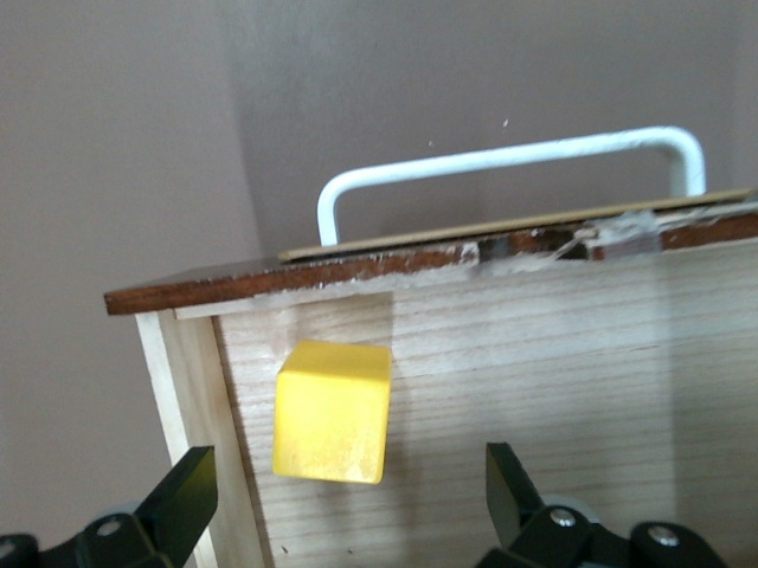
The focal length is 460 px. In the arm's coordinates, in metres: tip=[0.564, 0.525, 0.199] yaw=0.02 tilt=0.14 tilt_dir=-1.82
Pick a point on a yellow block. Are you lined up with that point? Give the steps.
Yellow block: pixel (333, 385)
Spot straight below the gripper: (357, 414)
Offset right in the image ~ -0.009 m
Offset up in the image ~ 0.013 m
Image right, in the arm's axes = (cos(yaw), sin(yaw)) = (cos(0.02), sin(0.02)) = (1.000, 0.020)
Image up, in the arm's axes = (-sin(yaw), cos(yaw)) = (-0.020, 1.000)
Move = offset right * image right + offset up * image up = -0.009 * (1.000, 0.020) + 0.013 * (-0.020, 1.000) = (-0.009, 0.013) m
Target = tip + move = (0.564, 0.525) + (-0.009, 0.013) = (0.555, 0.538) m
Distance to move = sqrt((-0.009)**2 + 0.013**2) = 0.016 m
Lined up (within 0.02 m)? 0.016 < 0.02, so yes
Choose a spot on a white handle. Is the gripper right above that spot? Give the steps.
White handle: pixel (682, 148)
Spot straight below the gripper: (357, 414)
Offset right in the image ~ 0.137 m
Offset up in the image ~ 0.105 m
Image right, in the arm's axes = (cos(yaw), sin(yaw)) = (cos(0.02), sin(0.02)) = (1.000, 0.020)
Image up, in the arm's axes = (-sin(yaw), cos(yaw)) = (-0.020, 1.000)
Move = offset right * image right + offset up * image up = 0.137 * (1.000, 0.020) + 0.105 * (-0.020, 1.000) = (0.135, 0.108) m
Target = tip + move = (0.564, 0.525) + (0.135, 0.108) = (0.699, 0.633) m
Distance to move = sqrt(0.135**2 + 0.108**2) = 0.173 m
Lined up (within 0.02 m)? 0.173 >= 0.02, so no
